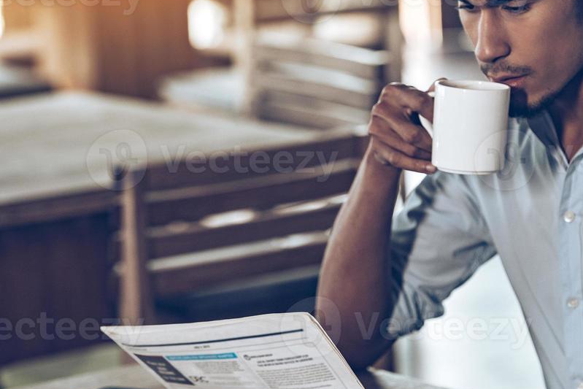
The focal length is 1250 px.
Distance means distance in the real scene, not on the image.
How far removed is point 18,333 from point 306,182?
2.57 feet

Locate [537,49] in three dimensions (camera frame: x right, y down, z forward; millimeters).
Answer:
(276, -163, 1386)

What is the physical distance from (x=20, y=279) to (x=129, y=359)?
0.52m

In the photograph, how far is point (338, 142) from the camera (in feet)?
7.43

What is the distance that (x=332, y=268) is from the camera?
1550mm

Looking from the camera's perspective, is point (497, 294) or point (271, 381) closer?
point (271, 381)

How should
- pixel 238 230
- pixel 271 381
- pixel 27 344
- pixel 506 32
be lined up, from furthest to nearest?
pixel 27 344, pixel 238 230, pixel 506 32, pixel 271 381

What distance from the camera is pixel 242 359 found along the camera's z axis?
115 centimetres

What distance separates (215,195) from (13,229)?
61cm

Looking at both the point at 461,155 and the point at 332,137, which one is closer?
the point at 461,155

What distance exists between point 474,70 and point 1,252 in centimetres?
563

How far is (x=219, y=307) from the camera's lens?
253 cm

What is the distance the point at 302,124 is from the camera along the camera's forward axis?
360 centimetres

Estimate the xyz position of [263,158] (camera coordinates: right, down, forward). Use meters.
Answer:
(-0.05, -0.06, 2.22)

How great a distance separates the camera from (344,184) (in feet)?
7.61

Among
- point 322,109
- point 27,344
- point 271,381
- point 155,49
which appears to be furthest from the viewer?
point 155,49

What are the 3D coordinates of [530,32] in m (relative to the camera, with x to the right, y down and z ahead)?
(0.27, -0.18, 1.38)

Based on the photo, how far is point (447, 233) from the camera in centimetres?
161

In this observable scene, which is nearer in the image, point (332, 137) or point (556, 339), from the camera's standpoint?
point (556, 339)

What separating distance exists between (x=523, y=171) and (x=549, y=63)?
18 cm

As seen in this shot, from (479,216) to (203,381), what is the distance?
1.73ft

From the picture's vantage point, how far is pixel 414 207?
163 cm

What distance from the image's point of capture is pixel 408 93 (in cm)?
146
